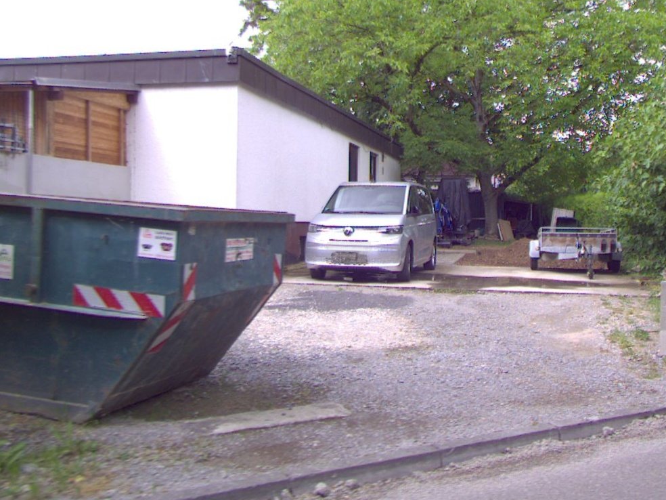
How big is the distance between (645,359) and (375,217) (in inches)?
232

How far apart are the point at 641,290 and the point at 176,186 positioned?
8156 mm

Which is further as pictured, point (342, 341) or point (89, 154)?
point (89, 154)

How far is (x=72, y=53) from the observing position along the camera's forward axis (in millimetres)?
12687

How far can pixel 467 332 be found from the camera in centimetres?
801

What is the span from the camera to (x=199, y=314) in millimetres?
4950

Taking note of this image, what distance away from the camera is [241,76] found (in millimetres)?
12256

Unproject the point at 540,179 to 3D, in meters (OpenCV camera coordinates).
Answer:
(8.92, -2.88, 27.81)

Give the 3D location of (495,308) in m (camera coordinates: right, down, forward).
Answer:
(2.34, 0.81, 9.38)

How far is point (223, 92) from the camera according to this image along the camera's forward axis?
39.4ft

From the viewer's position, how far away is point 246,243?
5471 mm

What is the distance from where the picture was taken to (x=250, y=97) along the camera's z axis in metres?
12.7

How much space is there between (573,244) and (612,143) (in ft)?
10.1

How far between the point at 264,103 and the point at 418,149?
11.2m

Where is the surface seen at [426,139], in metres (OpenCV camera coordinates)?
(3.53, -3.96, 24.55)

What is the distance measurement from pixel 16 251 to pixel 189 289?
49.3 inches

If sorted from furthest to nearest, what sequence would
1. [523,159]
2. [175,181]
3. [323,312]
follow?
[523,159] → [175,181] → [323,312]

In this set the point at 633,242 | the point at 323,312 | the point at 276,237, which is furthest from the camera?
the point at 633,242

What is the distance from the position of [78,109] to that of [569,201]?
17.5 meters

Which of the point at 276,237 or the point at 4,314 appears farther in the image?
the point at 276,237

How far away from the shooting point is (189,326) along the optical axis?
499cm

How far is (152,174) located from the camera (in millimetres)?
12462

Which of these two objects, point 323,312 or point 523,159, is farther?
point 523,159
